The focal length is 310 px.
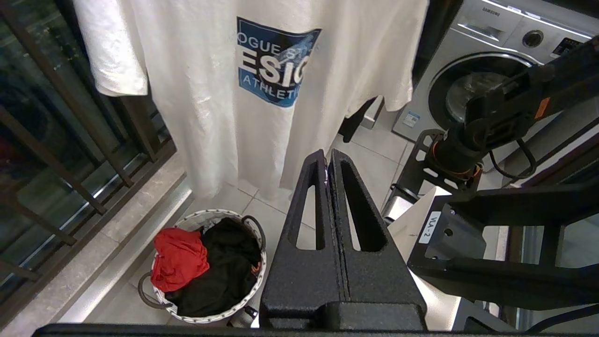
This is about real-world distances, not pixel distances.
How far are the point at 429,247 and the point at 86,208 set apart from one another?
114.3 centimetres

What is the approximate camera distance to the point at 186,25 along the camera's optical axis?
0.432 metres

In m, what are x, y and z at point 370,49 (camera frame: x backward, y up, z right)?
(-0.535, 0.214, 0.125)

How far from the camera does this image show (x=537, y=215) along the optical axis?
24.6 cm

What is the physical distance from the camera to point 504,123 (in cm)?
48.1

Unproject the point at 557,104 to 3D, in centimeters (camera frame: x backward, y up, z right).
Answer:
(-43.2, 9.6, 36.8)

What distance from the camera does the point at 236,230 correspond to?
107.6 centimetres

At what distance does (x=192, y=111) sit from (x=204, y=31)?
142 mm

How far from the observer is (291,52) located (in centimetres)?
49.5

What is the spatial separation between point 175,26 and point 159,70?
0.267 ft

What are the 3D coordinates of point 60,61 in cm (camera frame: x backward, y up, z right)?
(-77.7, 28.2, -60.8)

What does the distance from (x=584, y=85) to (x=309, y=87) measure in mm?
411

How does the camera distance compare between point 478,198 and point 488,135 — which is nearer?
point 478,198

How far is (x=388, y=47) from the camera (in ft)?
1.758

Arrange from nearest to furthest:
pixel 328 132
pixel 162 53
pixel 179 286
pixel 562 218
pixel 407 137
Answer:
pixel 562 218, pixel 162 53, pixel 328 132, pixel 179 286, pixel 407 137

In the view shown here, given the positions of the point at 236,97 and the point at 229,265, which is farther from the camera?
the point at 229,265

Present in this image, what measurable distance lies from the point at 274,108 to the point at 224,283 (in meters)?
0.646

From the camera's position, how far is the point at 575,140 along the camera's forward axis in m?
1.245

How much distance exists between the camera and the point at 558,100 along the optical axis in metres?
0.429

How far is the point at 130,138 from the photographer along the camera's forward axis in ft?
3.627

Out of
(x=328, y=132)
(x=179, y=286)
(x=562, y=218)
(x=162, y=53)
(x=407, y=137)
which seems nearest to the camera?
(x=562, y=218)

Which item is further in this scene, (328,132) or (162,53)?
(328,132)

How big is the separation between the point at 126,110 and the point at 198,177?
0.490 m
